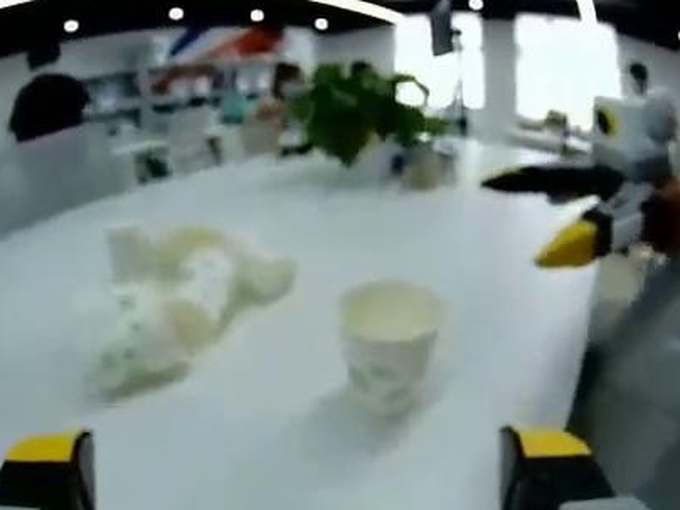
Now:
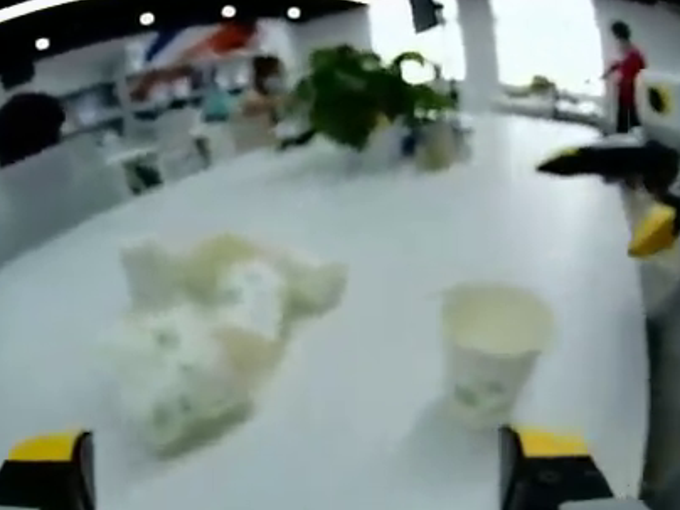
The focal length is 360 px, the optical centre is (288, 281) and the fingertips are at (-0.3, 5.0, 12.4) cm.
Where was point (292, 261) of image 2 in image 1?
[246, 253]
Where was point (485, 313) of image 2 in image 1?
[383, 304]
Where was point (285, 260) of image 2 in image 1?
[241, 251]
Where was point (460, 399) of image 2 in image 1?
[358, 384]
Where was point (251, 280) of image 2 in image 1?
[206, 265]
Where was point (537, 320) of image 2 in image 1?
[431, 312]
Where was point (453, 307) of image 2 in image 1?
[353, 298]
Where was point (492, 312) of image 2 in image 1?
[390, 303]
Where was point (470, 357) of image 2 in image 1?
[367, 344]
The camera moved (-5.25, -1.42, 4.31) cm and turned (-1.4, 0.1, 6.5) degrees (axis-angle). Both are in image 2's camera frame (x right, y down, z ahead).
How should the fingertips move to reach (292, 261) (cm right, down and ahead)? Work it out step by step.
In image 1: (246, 253)
Lens distortion: small
With the camera's turn undone = (246, 253) rotated by (1.4, -0.1, -6.5) degrees = (242, 249)
Disparity in x = 242 - 292 = -50 px
Pixels from centre = 242 - 288 = -46 px
Depth = (focal length × move right - pixels from centre × move ahead) / disparity = (360 × (-5.25) - (-46) × 4.31) / (-50) = (-1890 - (-198.26)) / (-50) = -1691.74 / (-50) = 33.8 cm
Right of the camera = (x - centre x) × depth / focal length = (292 - 288) × 33.8 / 360 = 0.4 cm
Down from the camera = (y - centre y) × depth / focal length = (261 - 281) × 33.8 / 360 = -1.9 cm
Offset = (right, down, depth) - fingertips = (0.4, -1.9, 33.8) - (-0.3, 5.0, 12.4) = (0.7, -6.9, 21.4) cm
Between the fingers? no
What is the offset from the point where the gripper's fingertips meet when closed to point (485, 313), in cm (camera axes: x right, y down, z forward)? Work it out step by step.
In image 1: (383, 304)
Lens distortion: too large to triangulate
Depth by eye ≈ 20.8 cm
Right of the camera ≈ 12.8 cm
Down from the camera ≈ 2.1 cm
Offset = (right, down, depth) - fingertips = (12.8, 2.1, 20.8) - (-0.3, 5.0, 12.4) = (13.1, -2.9, 8.4) cm
Between the fingers? no
